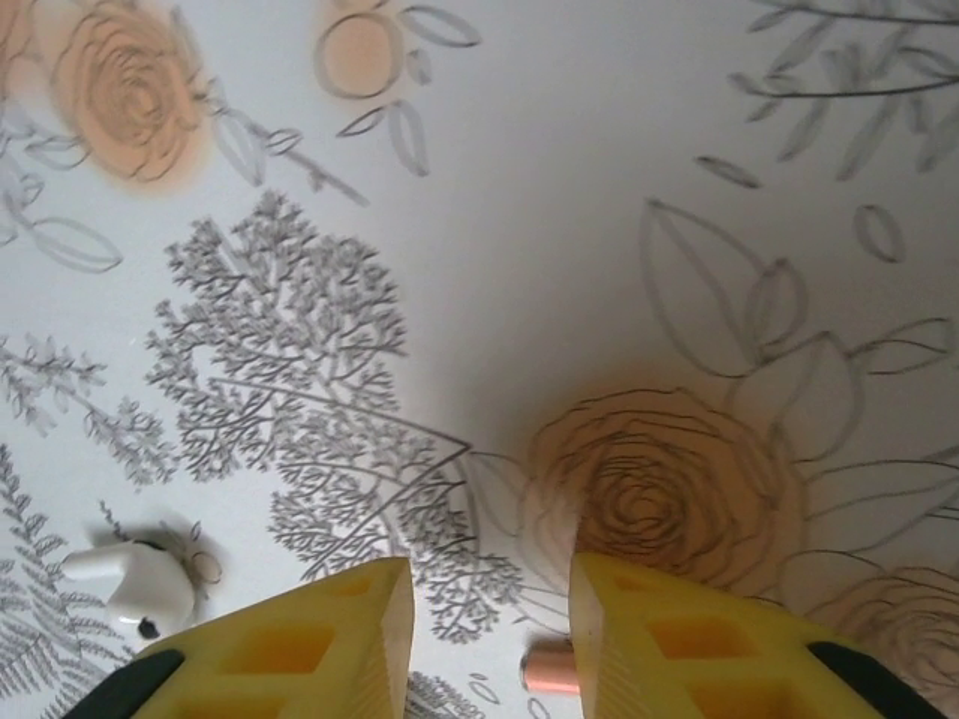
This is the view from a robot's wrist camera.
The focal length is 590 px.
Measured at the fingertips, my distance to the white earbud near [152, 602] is 69 millimeters.
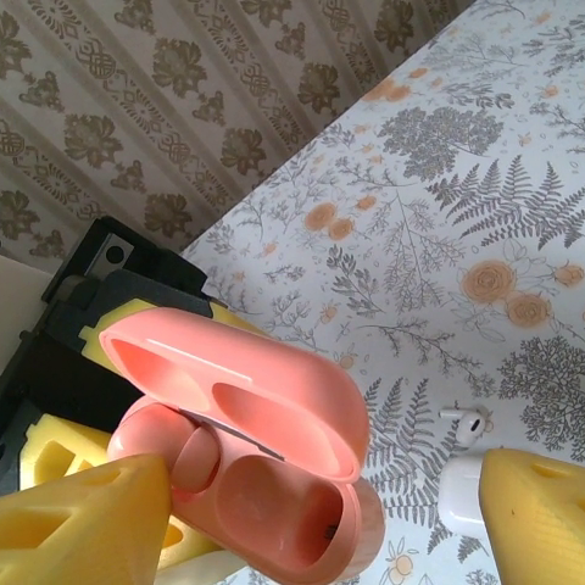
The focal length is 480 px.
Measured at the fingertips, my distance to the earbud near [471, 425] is 235 millimeters.
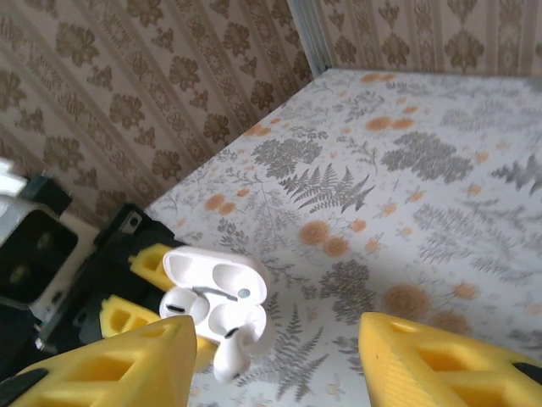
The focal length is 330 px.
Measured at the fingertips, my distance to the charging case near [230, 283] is 67 millimeters.
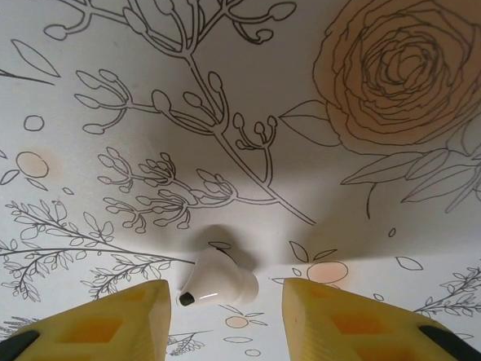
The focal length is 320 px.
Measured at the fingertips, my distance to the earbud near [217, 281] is 5 millimeters.
